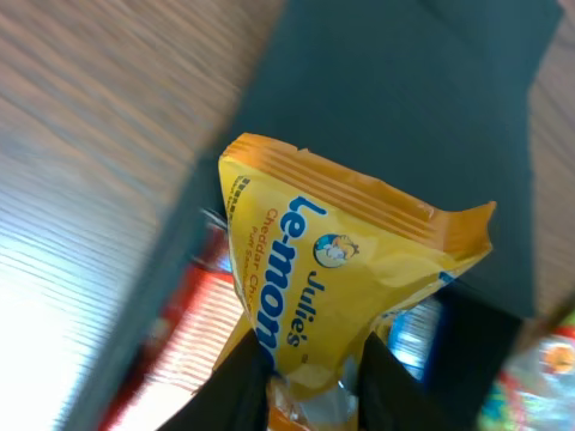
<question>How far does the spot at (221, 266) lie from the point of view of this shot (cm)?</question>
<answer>Around 18.8 cm</answer>
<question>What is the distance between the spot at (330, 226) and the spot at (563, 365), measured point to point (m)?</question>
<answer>Around 0.338 m</answer>
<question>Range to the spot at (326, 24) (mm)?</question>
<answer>Around 242 mm</answer>
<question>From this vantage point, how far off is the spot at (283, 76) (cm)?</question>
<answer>Around 23.7 cm</answer>
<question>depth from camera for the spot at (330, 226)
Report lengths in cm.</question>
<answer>Around 7.2 cm</answer>
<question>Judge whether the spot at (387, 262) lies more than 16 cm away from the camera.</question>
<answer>No</answer>
